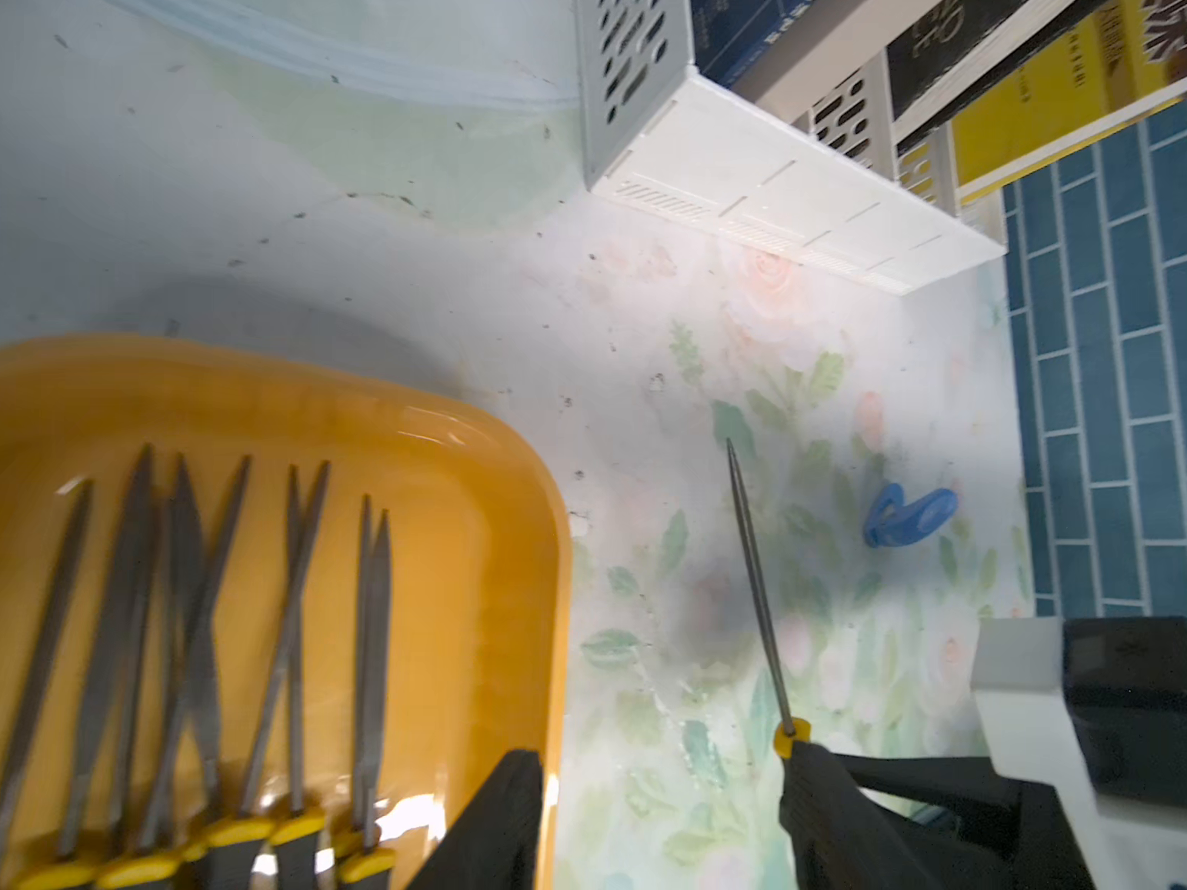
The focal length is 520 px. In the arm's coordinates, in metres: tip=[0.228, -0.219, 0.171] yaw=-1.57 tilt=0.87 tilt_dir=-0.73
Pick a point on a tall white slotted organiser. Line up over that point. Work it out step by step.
Tall white slotted organiser: at (688, 154)
Where the gripper would land: (428, 631)
Error right in the image ≈ 0.099 m
Error up in the image ≈ 0.220 m
Image right, in the arm's axes = (cos(yaw), sin(yaw)) = (cos(-1.57), sin(-1.57)) = (0.001, -1.000)
Image up, in the arm's axes = (-sin(yaw), cos(yaw)) = (1.000, 0.001)
Move = error right × image right + error up × image up = 0.099 × (0.001, -1.000) + 0.220 × (1.000, 0.001) = (0.220, -0.099) m
Goal = tip + move = (0.228, -0.219) + (0.220, -0.099) = (0.448, -0.318) m
Length of the move = √(0.220² + (-0.099)²) = 0.241 m
Lined up to begin with (within 0.02 m)? 0.241 ≥ 0.02, so no
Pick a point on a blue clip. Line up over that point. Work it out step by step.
Blue clip: at (898, 526)
Where the gripper would land: (428, 631)
Error right in the image ≈ 0.333 m
Error up in the image ≈ 0.044 m
Image right, in the arm's axes = (cos(yaw), sin(yaw)) = (cos(-1.57), sin(-1.57)) = (0.001, -1.000)
Image up, in the arm's axes = (-sin(yaw), cos(yaw)) = (1.000, 0.001)
Move = error right × image right + error up × image up = 0.333 × (0.001, -1.000) + 0.044 × (1.000, 0.001) = (0.044, -0.333) m
Goal = tip + move = (0.228, -0.219) + (0.044, -0.333) = (0.272, -0.552) m
Length of the move = √(0.044² + (-0.333)²) = 0.336 m
Lined up to begin with (within 0.02 m)? 0.336 ≥ 0.02, so no
